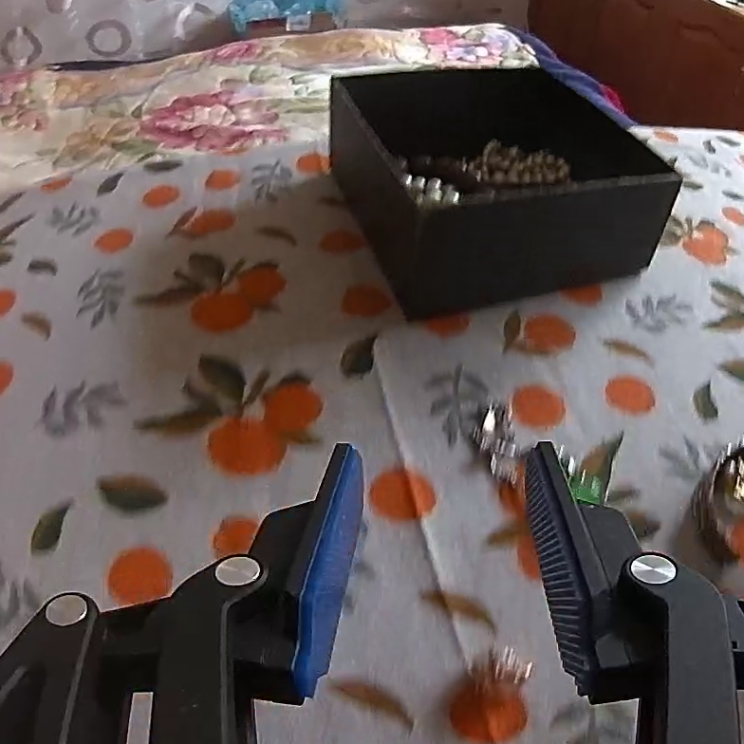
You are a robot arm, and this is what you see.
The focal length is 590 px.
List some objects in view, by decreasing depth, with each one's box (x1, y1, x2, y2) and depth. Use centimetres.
black box: [330, 69, 681, 320]; 23.7 cm
green jewelry piece: [568, 469, 605, 506]; 18.4 cm

